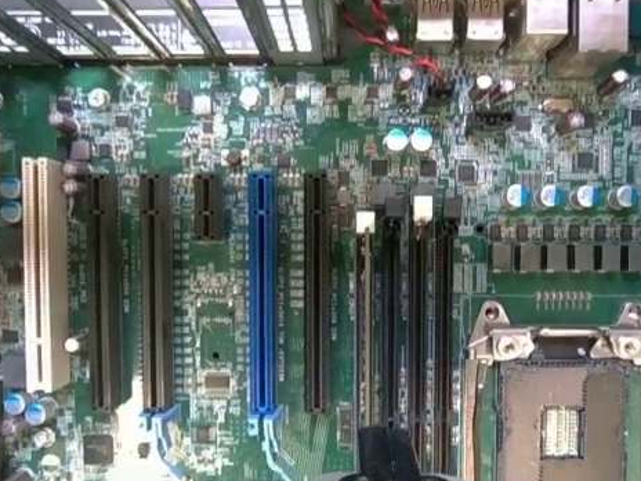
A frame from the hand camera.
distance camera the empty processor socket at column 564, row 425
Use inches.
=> 8.0 in from the camera.
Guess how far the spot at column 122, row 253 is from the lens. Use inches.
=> 8.5 in, roughly.
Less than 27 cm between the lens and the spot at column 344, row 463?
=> Yes
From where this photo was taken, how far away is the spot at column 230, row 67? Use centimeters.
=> Estimated at 21.6 cm.
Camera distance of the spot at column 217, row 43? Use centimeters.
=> Roughly 19.9 cm from the viewpoint.
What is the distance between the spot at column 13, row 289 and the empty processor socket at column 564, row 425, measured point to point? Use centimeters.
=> Just about 22.2 cm.
